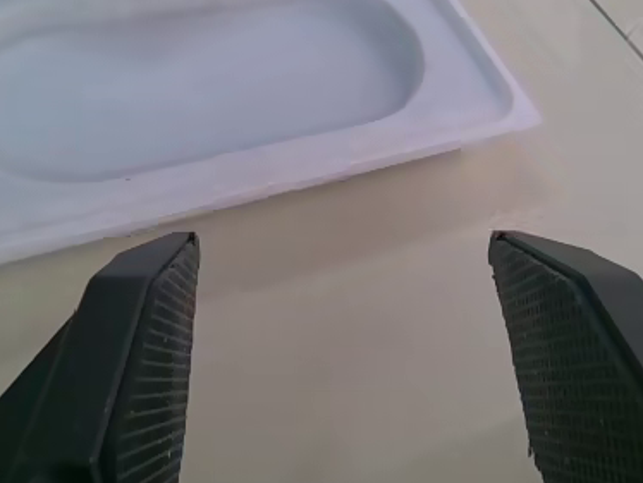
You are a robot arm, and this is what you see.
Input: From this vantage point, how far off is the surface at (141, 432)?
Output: 2.6 inches
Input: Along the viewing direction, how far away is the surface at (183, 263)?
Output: 3.6 inches
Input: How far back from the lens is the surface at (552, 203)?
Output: 8.8 inches
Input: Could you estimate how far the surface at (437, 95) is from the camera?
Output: 8.5 inches
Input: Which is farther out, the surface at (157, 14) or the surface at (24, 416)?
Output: The surface at (157, 14)
